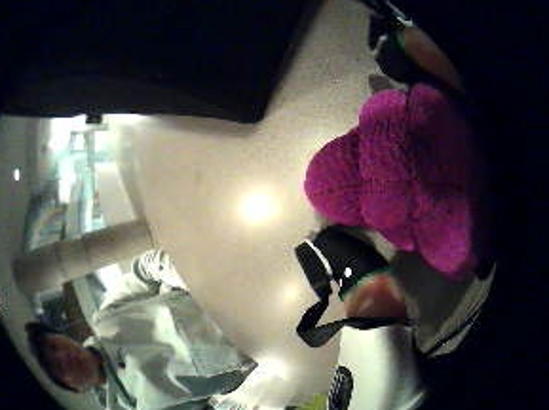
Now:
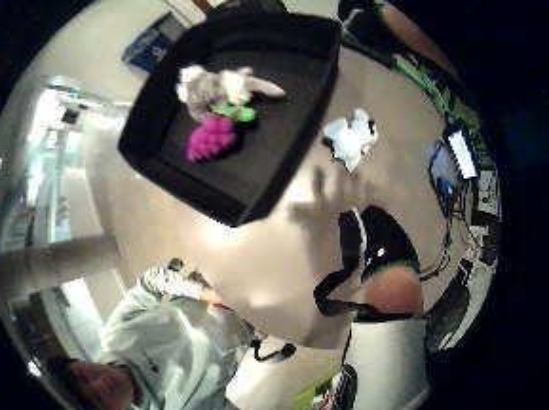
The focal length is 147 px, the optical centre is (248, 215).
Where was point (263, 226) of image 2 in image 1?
[251, 157]
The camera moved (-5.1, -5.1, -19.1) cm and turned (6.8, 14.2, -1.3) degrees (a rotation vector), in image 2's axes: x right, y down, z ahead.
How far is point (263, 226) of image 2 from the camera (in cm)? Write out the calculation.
In image 1: (251, 157)
Lens distortion: small
With the camera's turn undone = (251, 157) rotated by (-6.8, -14.2, 1.3) degrees = (216, 175)
Shift in y = 175 - 226 = -51 px
Pixels from centre = 175 - 215 = -40 px
Depth = (focal length * move down - pixels from centre * move ahead) / shift = (147 * (-5.1) - (-40) * (-19.1)) / (-51) = (-749.7 - 764) / (-51) = -1513.7 / (-51) = 29.7 cm
